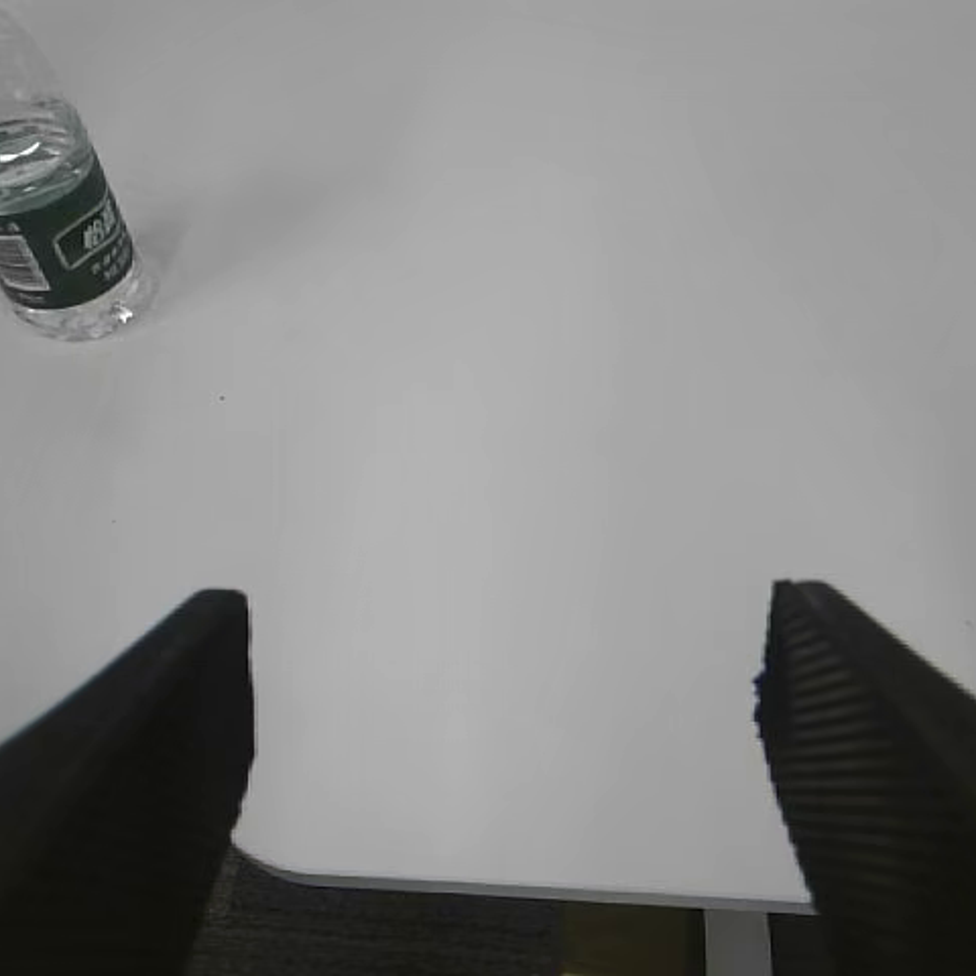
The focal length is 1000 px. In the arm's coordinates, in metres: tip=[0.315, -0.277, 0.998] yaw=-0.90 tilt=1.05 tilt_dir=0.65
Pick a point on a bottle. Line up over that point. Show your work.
Bottle: at (11, 151)
Spot straight below the gripper: (477, 973)
Error right in the picture ≈ -0.179 m
Error up in the picture ≈ 0.266 m
Picture right, in the arm's axes = (cos(yaw), sin(yaw)) = (cos(-0.90), sin(-0.90)) = (0.622, -0.783)
Picture up, in the arm's axes = (-sin(yaw), cos(yaw)) = (0.783, 0.622)
Move = error right × picture right + error up × picture up = -0.179 × (0.622, -0.783) + 0.266 × (0.783, 0.622) = (0.097, 0.306) m
Target = tip + move = (0.315, -0.277) + (0.097, 0.306) = (0.412, 0.029) m
Distance to move = √(0.097² + 0.306²) = 0.321 m
Lined up before moving (within 0.02 m)? 0.321 ≥ 0.02, so no
